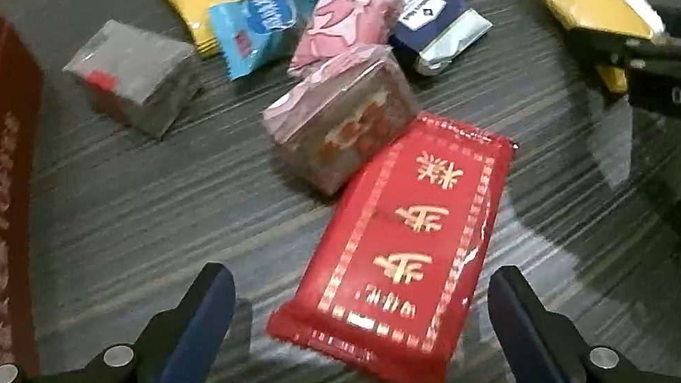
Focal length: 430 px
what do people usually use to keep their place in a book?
a bookmark
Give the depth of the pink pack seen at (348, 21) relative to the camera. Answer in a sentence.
It's 6.3 inches away.
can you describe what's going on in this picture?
a bunch of small wrapped packets, probably snacks or sweets, are scattered on a dark, streaky surface. dark gripper fingers reach in from the bottom, on either side of one of the packets. there's also something dark and mechanical at the upper right.
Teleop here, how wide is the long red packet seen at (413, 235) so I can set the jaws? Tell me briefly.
Around 2.1 inches across.
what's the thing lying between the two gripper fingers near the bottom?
it's a shiny red packet with gold chinese characters on it.
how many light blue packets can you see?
just one
